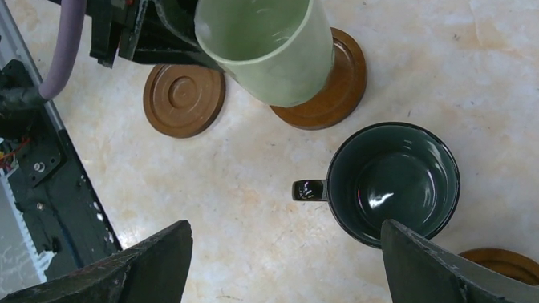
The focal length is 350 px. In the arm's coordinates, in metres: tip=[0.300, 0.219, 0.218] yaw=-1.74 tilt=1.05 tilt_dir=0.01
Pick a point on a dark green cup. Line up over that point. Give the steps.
Dark green cup: at (393, 180)
Spot straight below the gripper: (350, 230)
Gap right in the picture: about 0.043 m
Gap up in the picture: about 0.045 m
Picture right, in the arm's axes = (cos(yaw), sin(yaw)) = (cos(-1.74), sin(-1.74)) = (-0.168, -0.986)
Picture up, in the arm's axes = (-sin(yaw), cos(yaw)) = (0.986, -0.168)
Move = gap right * picture right + gap up * picture up = 0.043 * (-0.168, -0.986) + 0.045 * (0.986, -0.168) = (0.037, -0.050) m
New position = tip + move = (0.300, 0.219) + (0.037, -0.050) = (0.337, 0.169) m
Length of the move = sqrt(0.037^2 + (-0.050)^2) = 0.062 m
Lined up already (within 0.02 m)? 0.062 >= 0.02, so no
